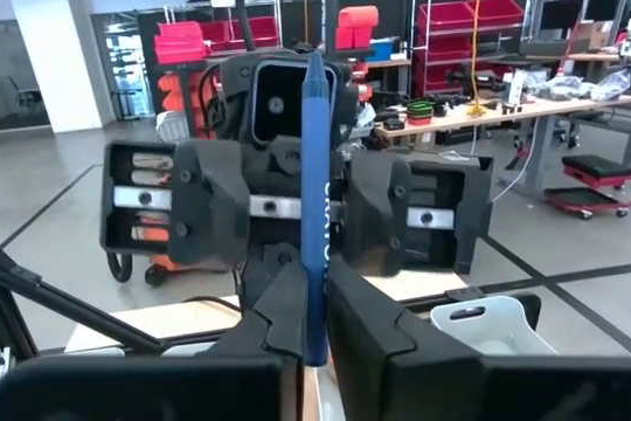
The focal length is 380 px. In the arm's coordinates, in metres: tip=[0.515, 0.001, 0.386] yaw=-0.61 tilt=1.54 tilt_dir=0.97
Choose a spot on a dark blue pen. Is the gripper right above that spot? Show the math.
Dark blue pen: at (316, 199)
Where the gripper would land: (312, 277)
Offset right in the picture ~ 0.002 m
Offset up in the picture ~ -0.005 m, after correcting for the viewing angle (in raw pixels, the point is above the landing spot)
Picture right, in the arm's axes = (cos(yaw), sin(yaw)) = (cos(-0.61), sin(-0.61)) = (0.820, -0.573)
Picture up, in the arm's axes = (-sin(yaw), cos(yaw)) = (0.573, 0.820)
Move = offset right * picture right + offset up * picture up = 0.002 * (0.820, -0.573) + (-0.005) * (0.573, 0.820) = (-0.001, -0.005) m
New position = tip + move = (0.515, 0.001) + (-0.001, -0.005) = (0.514, -0.004) m
Length of the move = sqrt((-0.001)**2 + (-0.005)**2) = 0.005 m
Lined up (within 0.02 m)? 0.005 < 0.02, so yes
